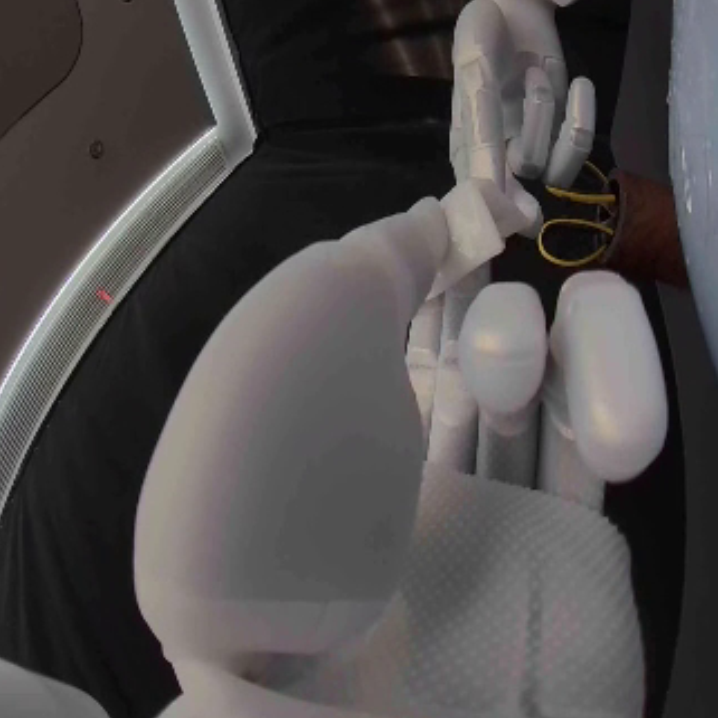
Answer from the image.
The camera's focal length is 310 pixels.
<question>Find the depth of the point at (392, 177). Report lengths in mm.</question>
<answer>Roughly 992mm.</answer>
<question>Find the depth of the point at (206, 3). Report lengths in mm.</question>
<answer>Roughly 896mm.</answer>
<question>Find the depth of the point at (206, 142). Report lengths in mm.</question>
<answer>Roughly 1229mm.</answer>
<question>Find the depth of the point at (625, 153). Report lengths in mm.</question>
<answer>Roughly 358mm.</answer>
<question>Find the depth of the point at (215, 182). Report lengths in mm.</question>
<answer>Roughly 1353mm.</answer>
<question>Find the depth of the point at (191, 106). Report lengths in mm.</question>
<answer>Roughly 1091mm.</answer>
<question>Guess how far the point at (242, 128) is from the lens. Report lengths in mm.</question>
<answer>Roughly 1345mm.</answer>
